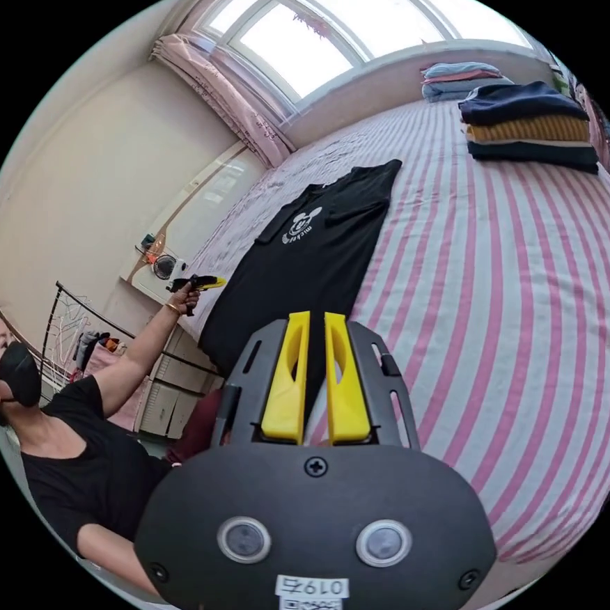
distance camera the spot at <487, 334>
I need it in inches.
about 6.1 in
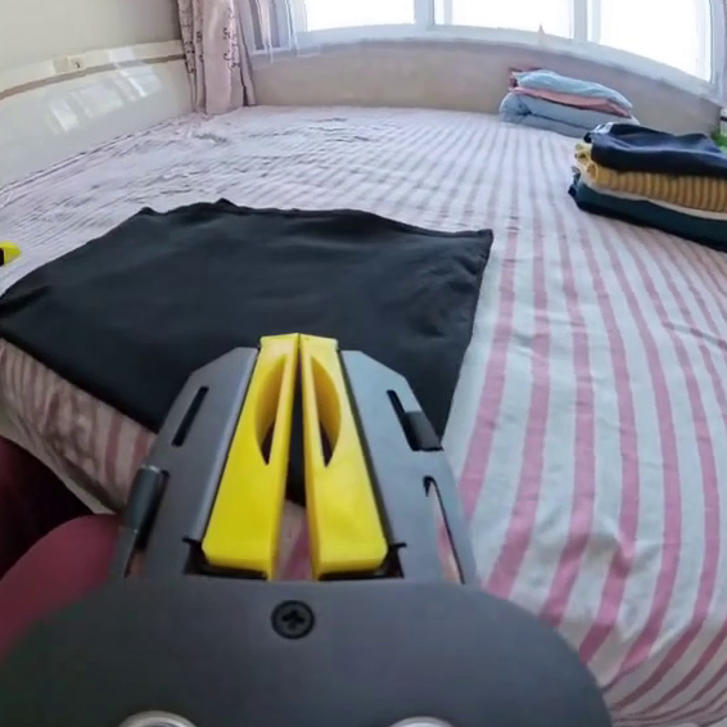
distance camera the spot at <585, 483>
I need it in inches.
about 8.7 in
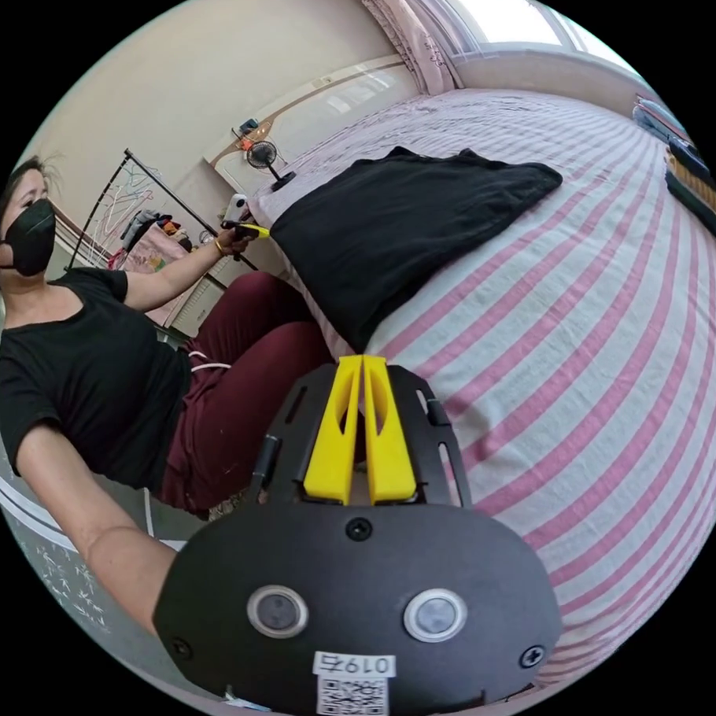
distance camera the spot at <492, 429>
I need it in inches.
about 5.4 in
